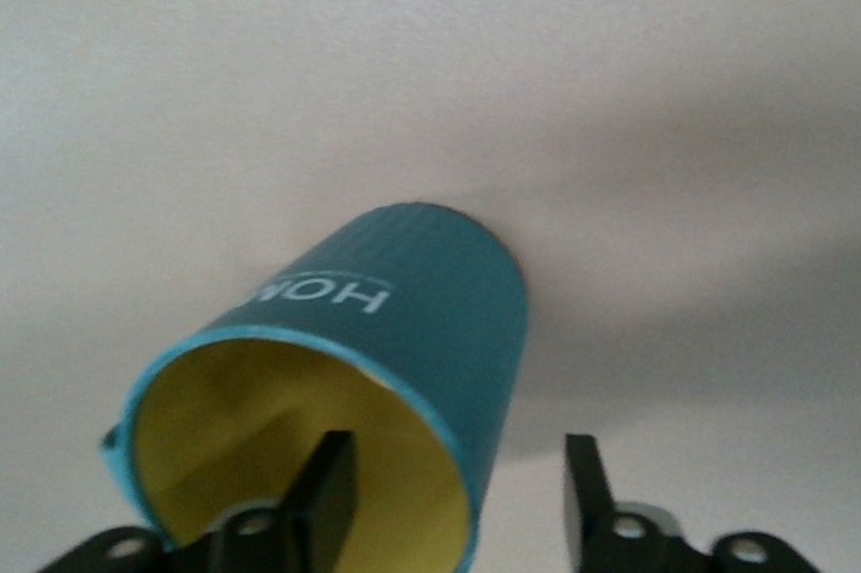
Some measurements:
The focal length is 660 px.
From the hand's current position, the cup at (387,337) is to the left.
